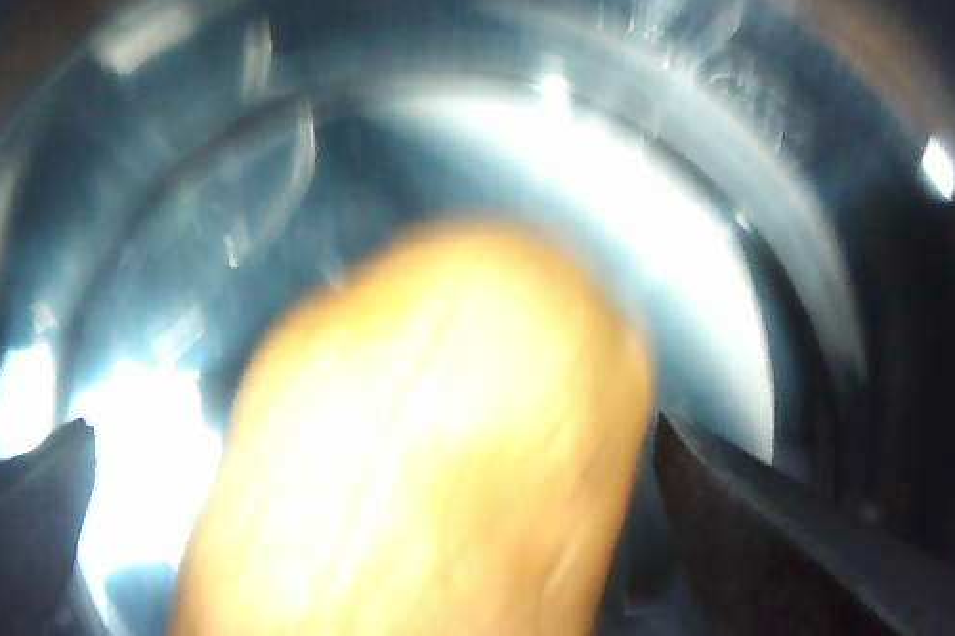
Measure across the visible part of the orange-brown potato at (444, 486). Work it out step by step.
Real size ≈ 4.1 cm
Edges: (227, 434), (619, 529)
Size in the image = √((619 − 227)² + (529 − 434)²) = 403 px
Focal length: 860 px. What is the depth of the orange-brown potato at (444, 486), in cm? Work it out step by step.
Distance from the camera = focal length × real size ÷ size in the image = 860 × 4.1 ÷ 403 = 8.7 cm
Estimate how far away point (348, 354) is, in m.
0.09
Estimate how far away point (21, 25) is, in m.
0.14
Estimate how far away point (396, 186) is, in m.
0.16
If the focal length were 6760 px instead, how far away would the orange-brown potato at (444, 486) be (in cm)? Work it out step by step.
Distance from the camera = focal length × real size ÷ size in the image = 6760 × 4.1 ÷ 403 = 68.8 cm
